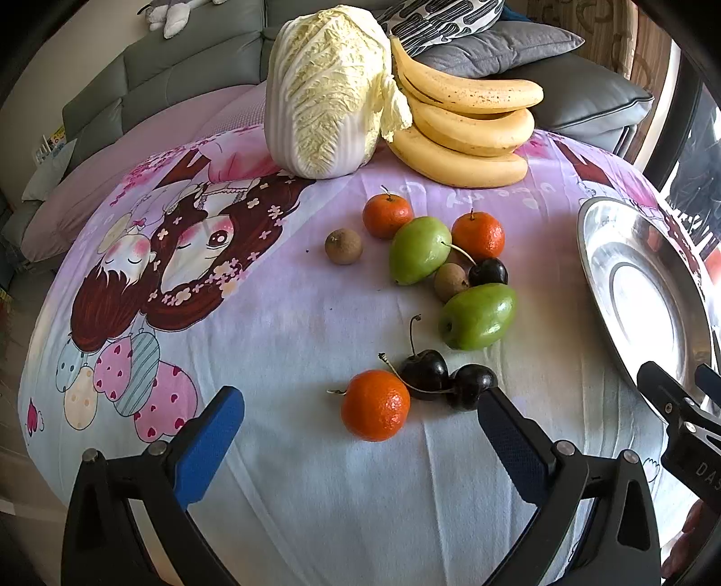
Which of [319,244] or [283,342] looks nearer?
[283,342]

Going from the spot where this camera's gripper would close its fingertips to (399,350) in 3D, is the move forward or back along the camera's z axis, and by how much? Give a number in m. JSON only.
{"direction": "forward", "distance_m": 0.036}

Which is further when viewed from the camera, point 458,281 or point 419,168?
point 419,168

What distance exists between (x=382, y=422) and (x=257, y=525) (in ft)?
0.332

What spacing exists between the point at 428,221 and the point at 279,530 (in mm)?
215

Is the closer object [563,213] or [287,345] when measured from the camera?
[287,345]

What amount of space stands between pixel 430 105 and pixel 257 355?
0.860 feet

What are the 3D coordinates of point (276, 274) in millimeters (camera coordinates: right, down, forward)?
(-63, -27, 202)

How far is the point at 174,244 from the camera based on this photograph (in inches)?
9.09

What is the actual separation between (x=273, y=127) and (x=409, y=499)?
29.0 centimetres

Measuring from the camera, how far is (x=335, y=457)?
138 millimetres

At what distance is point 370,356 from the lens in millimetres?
166

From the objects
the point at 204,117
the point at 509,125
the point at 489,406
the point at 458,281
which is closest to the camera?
the point at 489,406

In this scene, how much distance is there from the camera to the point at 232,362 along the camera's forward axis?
0.170m

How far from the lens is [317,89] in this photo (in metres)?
0.154

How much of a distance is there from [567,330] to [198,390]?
26.5cm

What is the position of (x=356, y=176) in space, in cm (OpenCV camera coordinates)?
(-0.3, -13.1, 24.8)

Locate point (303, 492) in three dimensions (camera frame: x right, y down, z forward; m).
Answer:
(-0.031, 0.102, 0.128)

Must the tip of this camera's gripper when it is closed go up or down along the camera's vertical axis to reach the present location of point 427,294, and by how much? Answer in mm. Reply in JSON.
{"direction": "up", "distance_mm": 46}

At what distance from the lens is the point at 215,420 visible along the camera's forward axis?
0.272ft

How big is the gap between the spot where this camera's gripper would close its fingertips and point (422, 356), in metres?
0.040

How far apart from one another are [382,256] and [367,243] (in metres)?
0.018

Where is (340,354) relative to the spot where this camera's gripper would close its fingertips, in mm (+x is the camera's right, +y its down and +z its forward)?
(-11, -8, 38)

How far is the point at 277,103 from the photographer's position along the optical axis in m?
0.171

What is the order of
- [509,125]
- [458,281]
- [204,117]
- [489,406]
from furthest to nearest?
[204,117] → [509,125] → [458,281] → [489,406]

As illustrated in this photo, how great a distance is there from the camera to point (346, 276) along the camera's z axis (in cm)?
19.6

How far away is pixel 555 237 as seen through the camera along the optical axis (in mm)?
200
